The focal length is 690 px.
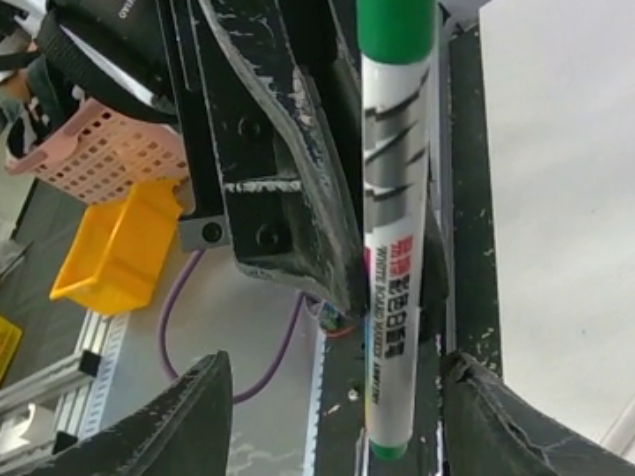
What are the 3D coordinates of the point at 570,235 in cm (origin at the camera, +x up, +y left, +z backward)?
(0.2, -17.6, -47.3)

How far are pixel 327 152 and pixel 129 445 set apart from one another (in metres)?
0.071

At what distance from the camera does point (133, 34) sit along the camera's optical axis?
24.8 cm

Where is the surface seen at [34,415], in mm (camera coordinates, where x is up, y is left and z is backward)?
(-225, 358, -869)

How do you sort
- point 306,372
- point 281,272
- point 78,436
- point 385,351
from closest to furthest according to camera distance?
1. point 385,351
2. point 281,272
3. point 306,372
4. point 78,436

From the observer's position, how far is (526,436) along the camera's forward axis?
0.093 metres

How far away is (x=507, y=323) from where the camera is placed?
47.0cm

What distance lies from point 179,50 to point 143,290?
673 mm

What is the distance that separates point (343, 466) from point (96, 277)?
42.8 centimetres

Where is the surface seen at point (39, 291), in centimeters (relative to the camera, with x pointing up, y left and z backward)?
(-27.3, 138.9, -348.6)

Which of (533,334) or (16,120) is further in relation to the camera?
(16,120)

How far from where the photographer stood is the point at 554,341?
1.434 ft

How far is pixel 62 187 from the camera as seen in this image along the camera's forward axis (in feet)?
3.176

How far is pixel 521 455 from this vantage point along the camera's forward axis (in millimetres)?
86

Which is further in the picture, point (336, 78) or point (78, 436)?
point (78, 436)

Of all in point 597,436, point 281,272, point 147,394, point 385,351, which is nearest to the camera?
point 385,351

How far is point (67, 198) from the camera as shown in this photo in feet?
12.939

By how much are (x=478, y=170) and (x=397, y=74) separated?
0.504 meters

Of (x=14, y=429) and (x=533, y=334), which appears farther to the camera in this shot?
(x=14, y=429)

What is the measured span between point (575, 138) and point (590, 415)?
0.220 meters

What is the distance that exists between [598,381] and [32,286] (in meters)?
3.604

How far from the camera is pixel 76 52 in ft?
0.860

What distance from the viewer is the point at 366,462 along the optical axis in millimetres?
484
